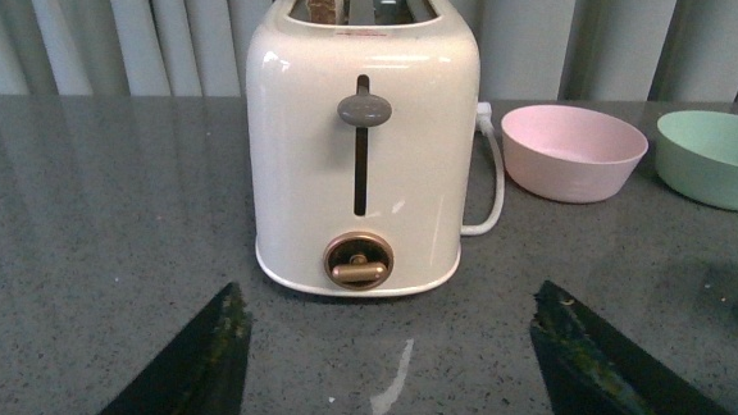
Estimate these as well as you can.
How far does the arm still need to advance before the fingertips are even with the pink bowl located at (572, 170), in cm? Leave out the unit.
26.3
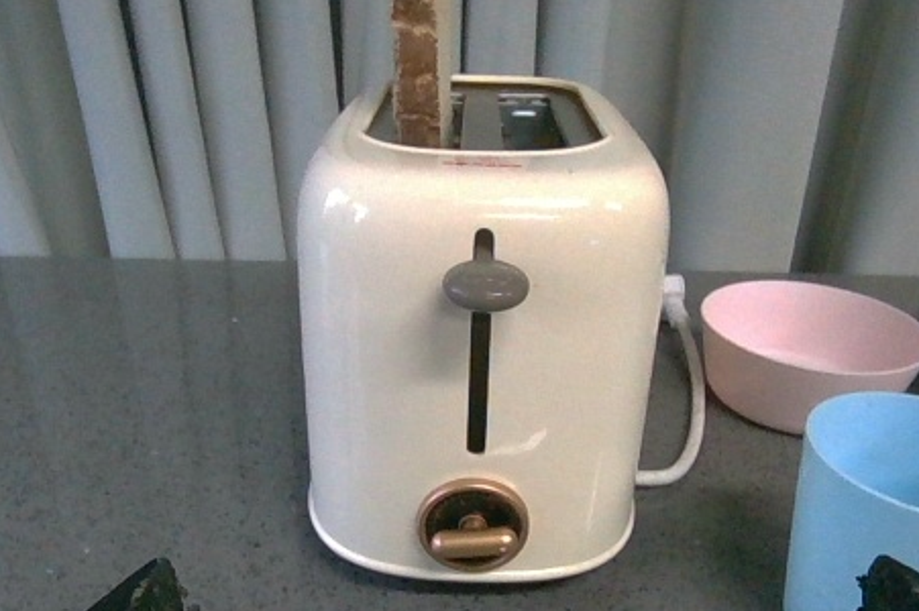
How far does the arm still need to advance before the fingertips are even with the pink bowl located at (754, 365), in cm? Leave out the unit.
27.8
